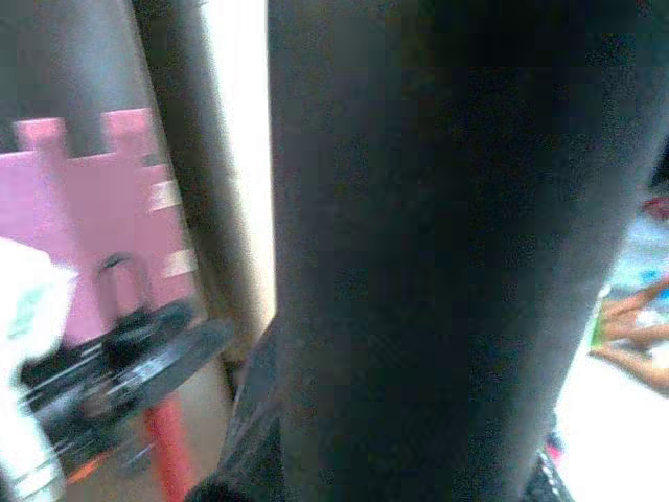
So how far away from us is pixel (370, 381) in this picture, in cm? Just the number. 7.1
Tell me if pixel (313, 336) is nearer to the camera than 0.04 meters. no
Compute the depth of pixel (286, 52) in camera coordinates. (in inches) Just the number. 2.5
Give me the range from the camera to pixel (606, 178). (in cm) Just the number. 6.2
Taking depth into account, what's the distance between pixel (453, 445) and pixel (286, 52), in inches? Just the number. 2.7
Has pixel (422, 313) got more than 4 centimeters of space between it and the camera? yes
